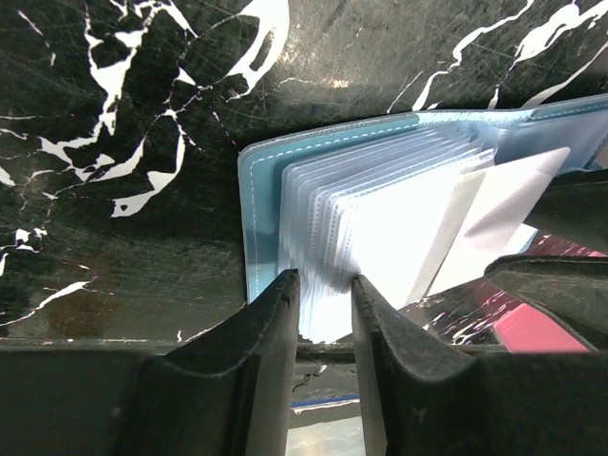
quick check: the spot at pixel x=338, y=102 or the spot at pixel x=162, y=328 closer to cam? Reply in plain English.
The spot at pixel x=338, y=102 is closer to the camera.
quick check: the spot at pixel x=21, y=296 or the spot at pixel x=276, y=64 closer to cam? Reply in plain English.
The spot at pixel x=276, y=64 is closer to the camera.
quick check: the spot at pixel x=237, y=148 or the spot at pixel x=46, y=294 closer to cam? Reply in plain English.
The spot at pixel x=237, y=148 is closer to the camera.
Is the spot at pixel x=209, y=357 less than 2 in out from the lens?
No
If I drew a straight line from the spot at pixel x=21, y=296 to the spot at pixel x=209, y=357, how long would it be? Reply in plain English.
Straight line: 4 in.
